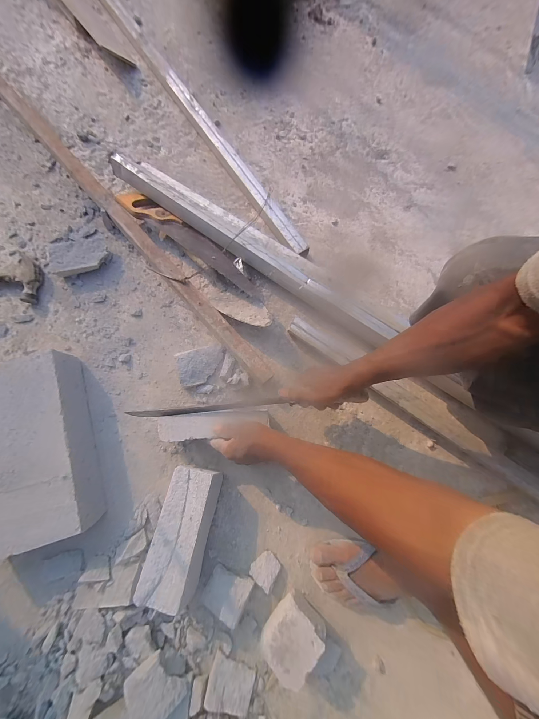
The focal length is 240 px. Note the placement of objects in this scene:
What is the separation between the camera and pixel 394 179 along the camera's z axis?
659 mm

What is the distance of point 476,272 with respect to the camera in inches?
12.54

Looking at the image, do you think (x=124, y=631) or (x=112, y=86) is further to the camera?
(x=112, y=86)

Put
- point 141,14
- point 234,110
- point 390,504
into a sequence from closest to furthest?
point 390,504 → point 234,110 → point 141,14

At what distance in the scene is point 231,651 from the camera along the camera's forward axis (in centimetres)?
42.7

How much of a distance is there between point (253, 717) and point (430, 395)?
0.656 meters

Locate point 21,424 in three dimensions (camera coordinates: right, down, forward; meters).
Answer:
(-0.445, 0.117, 0.439)

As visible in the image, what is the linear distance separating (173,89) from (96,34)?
27.5 cm

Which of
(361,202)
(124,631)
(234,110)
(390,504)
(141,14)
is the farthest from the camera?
(141,14)

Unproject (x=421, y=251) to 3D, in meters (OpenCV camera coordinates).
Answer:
(0.385, -0.273, 0.619)

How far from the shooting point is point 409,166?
67.1cm

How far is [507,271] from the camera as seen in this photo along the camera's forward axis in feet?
0.985

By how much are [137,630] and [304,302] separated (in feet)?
2.237

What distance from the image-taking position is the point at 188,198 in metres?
0.576

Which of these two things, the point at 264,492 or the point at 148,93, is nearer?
the point at 264,492

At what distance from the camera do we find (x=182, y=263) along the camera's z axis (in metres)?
0.599

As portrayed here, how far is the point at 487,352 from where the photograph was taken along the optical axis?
0.937ft

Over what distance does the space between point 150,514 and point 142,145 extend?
917 millimetres

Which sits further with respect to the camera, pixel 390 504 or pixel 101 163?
pixel 101 163

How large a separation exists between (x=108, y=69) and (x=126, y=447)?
108.9cm

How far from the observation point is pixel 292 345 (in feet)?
1.834

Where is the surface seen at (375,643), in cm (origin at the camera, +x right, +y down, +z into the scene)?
(19.4, 51.7, 44.6)

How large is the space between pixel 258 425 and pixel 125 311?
41.6 cm
